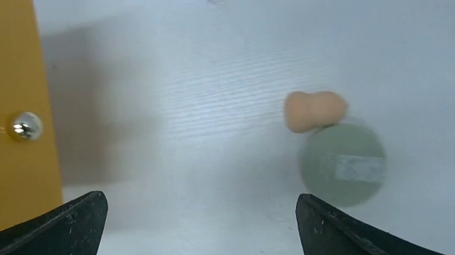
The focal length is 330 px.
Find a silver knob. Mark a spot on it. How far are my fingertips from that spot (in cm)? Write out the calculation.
Where the fingertips would meet: at (200, 198), depth ≈ 14.9 cm
Silver knob: at (27, 127), depth ≈ 24.1 cm
Forward = object depth - fingertip depth = 24.1 - 14.9 = 9.2 cm
Right of the fingertips ≈ -13.1 cm
Down from the fingertips ≈ -4.2 cm
Distance = √(forward² + right² + down²) = √(9.2² + (-13.1)² + (-4.2)²) = 16.5 cm
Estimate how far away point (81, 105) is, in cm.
36.8
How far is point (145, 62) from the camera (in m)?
0.35
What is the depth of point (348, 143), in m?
0.29
